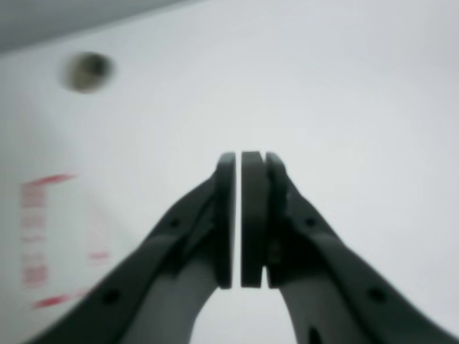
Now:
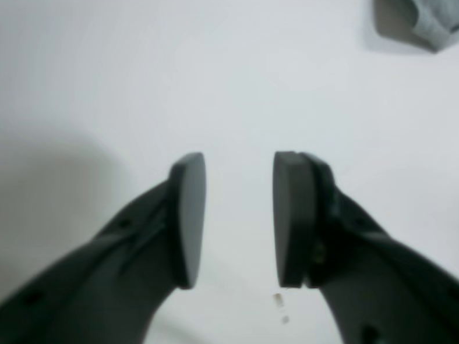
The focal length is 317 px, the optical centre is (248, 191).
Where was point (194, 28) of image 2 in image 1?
[292, 164]
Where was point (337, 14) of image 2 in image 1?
[406, 163]
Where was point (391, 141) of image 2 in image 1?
[446, 273]
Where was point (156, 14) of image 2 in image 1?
[265, 150]
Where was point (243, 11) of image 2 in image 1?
[331, 154]
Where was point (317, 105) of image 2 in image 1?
[385, 236]
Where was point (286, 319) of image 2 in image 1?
out of view
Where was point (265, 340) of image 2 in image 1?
out of view
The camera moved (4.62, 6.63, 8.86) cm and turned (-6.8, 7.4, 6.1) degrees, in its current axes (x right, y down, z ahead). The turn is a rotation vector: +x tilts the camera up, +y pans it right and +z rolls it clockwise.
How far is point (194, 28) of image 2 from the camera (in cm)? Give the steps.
In image 1: (292, 164)
Lens distortion: small
Corrected for the turn = (292, 164) rotated by (6.8, -7.4, -6.1) degrees = (246, 124)
Parallax in y = 124 - 28 = 96 px
Pixels from centre = 124 - 191 = -67 px
Depth = (focal length × move down - pixels from centre × move ahead) / parallax = (317 × 6.63 - (-67) × 8.86) / 96 = (2101.71 - (-593.62)) / 96 = 2695.33 / 96 = 28.1 cm
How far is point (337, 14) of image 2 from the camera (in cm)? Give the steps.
In image 1: (406, 163)
Lens distortion: small
Corrected for the turn = (406, 163) rotated by (6.8, -7.4, -6.1) degrees = (355, 113)
Parallax in y = 113 - 14 = 99 px
Pixels from centre = 113 - 191 = -78 px
Depth = (focal length × move down - pixels from centre × move ahead) / parallax = (317 × 6.63 - (-78) × 8.86) / 99 = (2101.71 - (-691.08)) / 99 = 2792.79 / 99 = 28.2 cm
